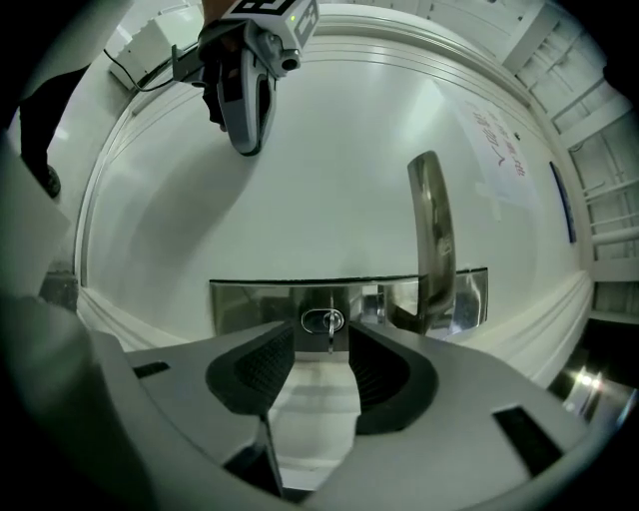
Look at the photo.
Query: Checking: how far is pixel (x=298, y=230) from my camera right now in mm? Number only.
Result: 152
Query: does the camera sit more than 62 millimetres from the key at (x=328, y=326)
(Y/N)
Result: Y
Query: Quick one: depth of pixel (x=277, y=116) in mm? Number only.
Result: 159
Query: Quick check: how far is pixel (x=400, y=193) from the key at (x=328, y=326) in mm? Number only.
Result: 157
Query: Say the depth of pixel (x=253, y=219). [mm] Number only.
Result: 155
Query: I'd like to know the distance between pixel (x=277, y=116) and pixel (x=346, y=173). [mm] Number only.
Result: 131
